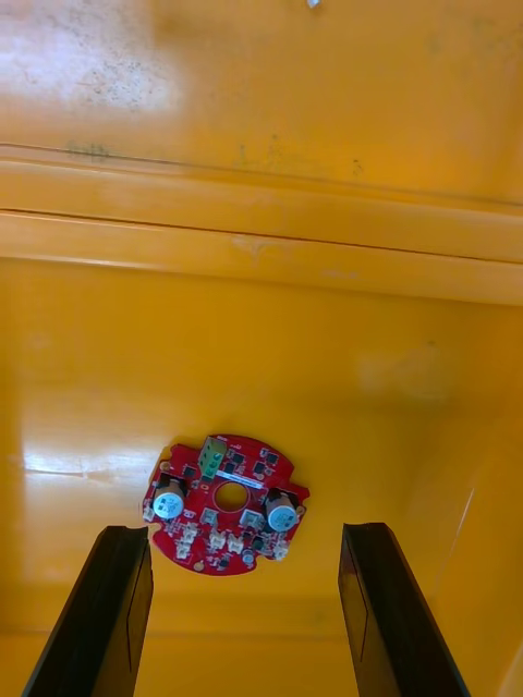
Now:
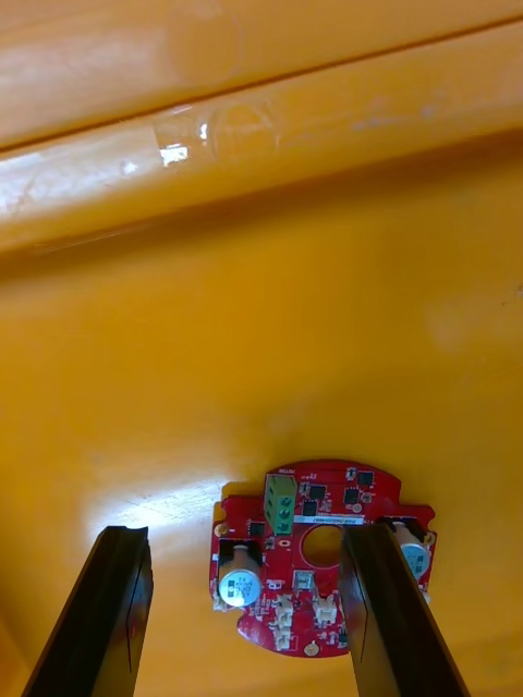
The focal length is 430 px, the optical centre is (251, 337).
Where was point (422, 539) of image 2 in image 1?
[296, 508]
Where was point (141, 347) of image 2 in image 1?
[154, 327]
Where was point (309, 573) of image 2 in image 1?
[215, 512]
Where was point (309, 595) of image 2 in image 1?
[210, 527]
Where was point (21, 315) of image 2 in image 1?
[80, 280]
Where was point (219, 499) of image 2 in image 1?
[168, 445]
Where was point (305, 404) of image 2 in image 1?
[249, 397]
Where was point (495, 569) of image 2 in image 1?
[338, 546]
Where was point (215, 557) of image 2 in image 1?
[154, 483]
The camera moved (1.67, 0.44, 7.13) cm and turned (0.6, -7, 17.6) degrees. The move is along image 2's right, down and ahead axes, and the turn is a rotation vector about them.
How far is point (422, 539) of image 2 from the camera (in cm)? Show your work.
Same point in image 1: (296, 508)
Lens distortion: small
Without the rotation = (296, 508) rotated by (-0.6, 7, -17.6) degrees = (402, 488)
Disparity in y = 488 − 539 = -51 px
Pixels from centre = 488 − 337 = 151 px
Depth = (focal length × move down − pixels from centre × move ahead) / disparity = (430 × 0.44 − 151 × 7.13) / (-51) = (189.2 − 1076.63) / (-51) = -887.43 / (-51) = 17.4 cm
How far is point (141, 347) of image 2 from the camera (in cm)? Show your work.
Same point in image 1: (154, 327)
Lens distortion: small
Without the rotation = (154, 327) rotated by (-0.6, 7, -17.6) degrees = (209, 353)
Disparity in x = 209 − 141 = 68 px
Pixels from centre = 209 − 251 = -42 px
Depth = (focal length × move right − pixels from centre × move ahead) / disparity = (430 × 1.67 − (-42) × 7.13) / 68 = (718.1 − (-299.46)) / 68 = 1017.56 / 68 = 15.0 cm
